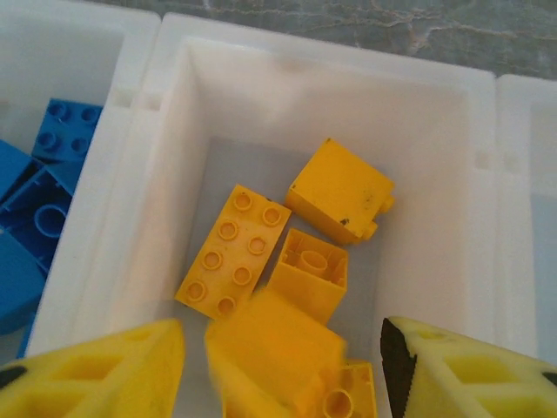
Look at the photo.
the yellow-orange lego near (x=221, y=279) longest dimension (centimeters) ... 6
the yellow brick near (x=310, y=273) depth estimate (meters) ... 0.14
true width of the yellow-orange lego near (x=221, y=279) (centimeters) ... 3
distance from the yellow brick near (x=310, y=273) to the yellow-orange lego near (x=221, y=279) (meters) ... 0.04
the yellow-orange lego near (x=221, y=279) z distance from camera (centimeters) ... 16
